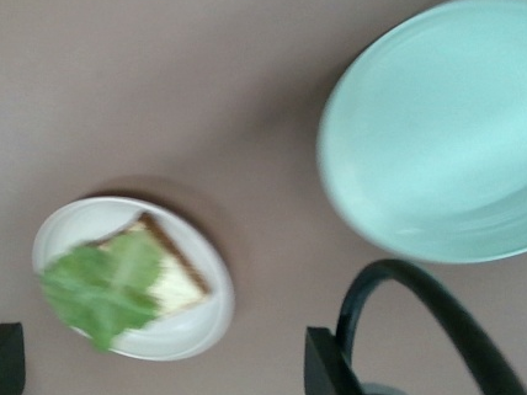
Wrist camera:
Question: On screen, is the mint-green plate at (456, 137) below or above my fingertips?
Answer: above

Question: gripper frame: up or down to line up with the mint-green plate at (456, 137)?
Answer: up

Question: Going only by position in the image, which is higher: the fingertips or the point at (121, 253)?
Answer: the point at (121, 253)

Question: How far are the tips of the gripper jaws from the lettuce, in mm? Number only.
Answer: 321

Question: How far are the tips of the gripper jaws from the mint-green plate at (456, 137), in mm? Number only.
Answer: 282

